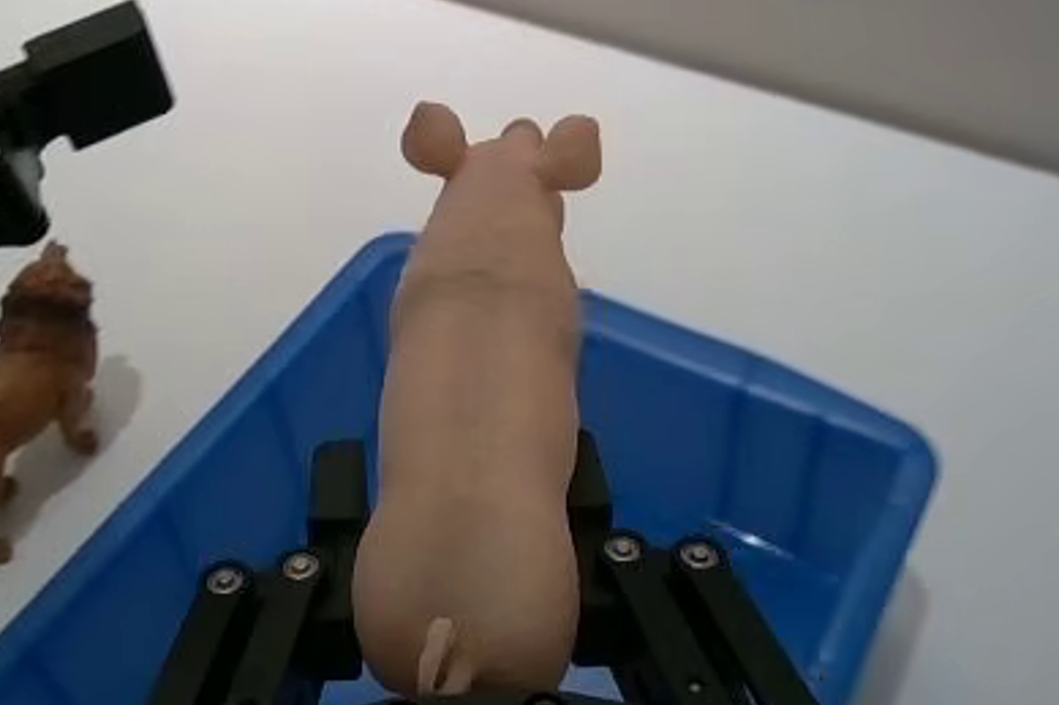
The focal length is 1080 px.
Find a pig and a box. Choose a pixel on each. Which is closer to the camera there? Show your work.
Pig: at (483, 363), depth ≈ 15.3 cm
Box: at (758, 447), depth ≈ 30.4 cm
Compare the depths: 15.3 < 30.4
Answer: pig
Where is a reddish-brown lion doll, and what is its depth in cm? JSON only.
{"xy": [17, 393], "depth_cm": 35.2}
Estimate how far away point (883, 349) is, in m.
0.39
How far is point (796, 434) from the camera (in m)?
0.29
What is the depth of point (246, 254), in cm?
45.8
